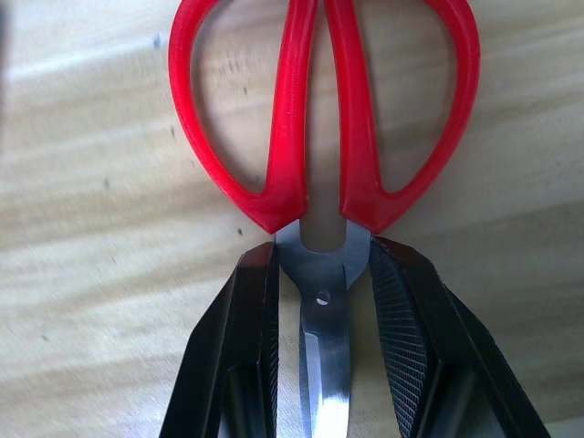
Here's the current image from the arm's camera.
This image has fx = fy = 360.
Looking at this photo, what's the depth of the red-handled scissors seen at (290, 119)? Use a full sentence. -> In this image, the depth of the red-handled scissors seen at (290, 119) is roughly 99 mm.
Determine the distance from the red-handled scissors seen at (290, 119) to the spot at (435, 93). Use a full sentence. -> The straight-line distance between the red-handled scissors seen at (290, 119) and the spot at (435, 93) is 43 mm.
Camera distance of the spot at (349, 300)? Use a full sentence. -> The camera sees the spot at (349, 300) at a depth of 102 mm.
Checking: how far is the spot at (416, 217) from my camera right now? Use a full sentence. -> From the viewpoint of this photo, the spot at (416, 217) is 101 mm away.
Estimate how far from the lens the spot at (495, 66) is. Use a full sentence. -> The spot at (495, 66) appears at a camera distance of 102 mm.
